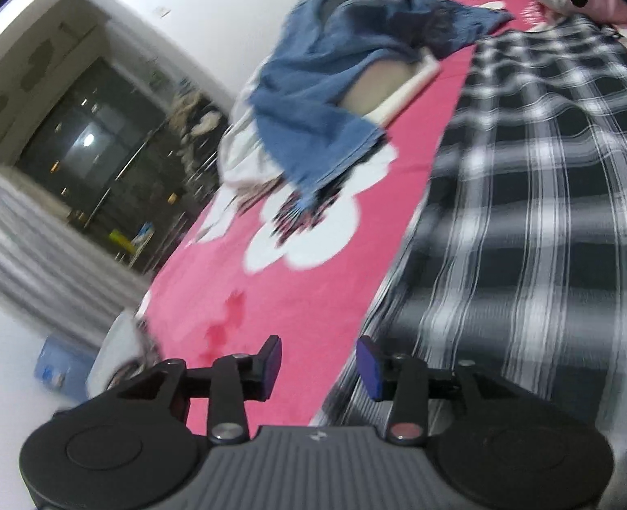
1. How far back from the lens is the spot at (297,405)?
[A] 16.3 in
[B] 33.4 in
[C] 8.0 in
[C]
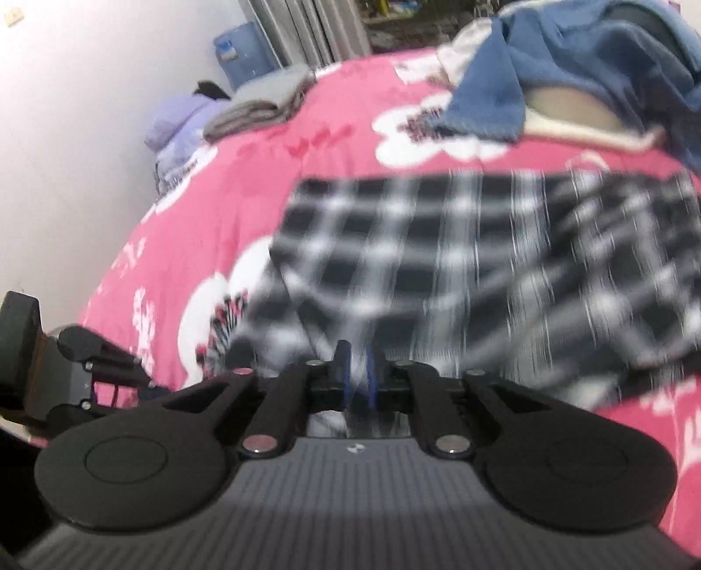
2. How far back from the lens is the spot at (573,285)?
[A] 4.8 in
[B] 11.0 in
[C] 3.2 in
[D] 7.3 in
[D]
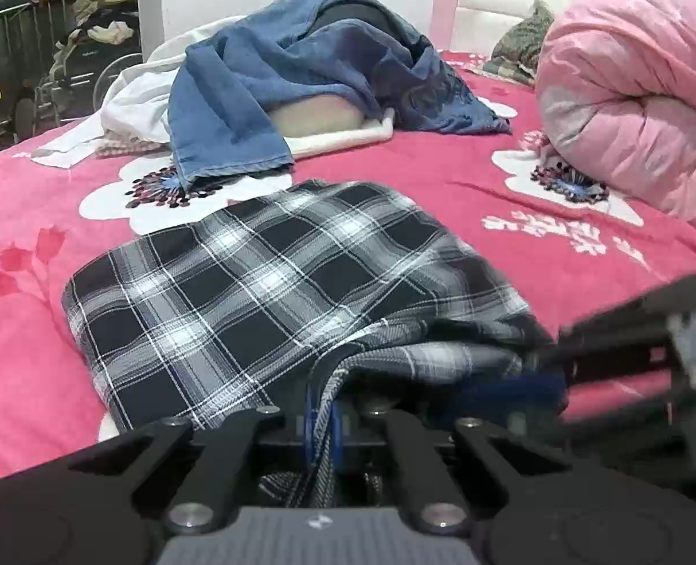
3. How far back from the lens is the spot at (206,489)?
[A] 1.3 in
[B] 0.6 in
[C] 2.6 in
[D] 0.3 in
[C]
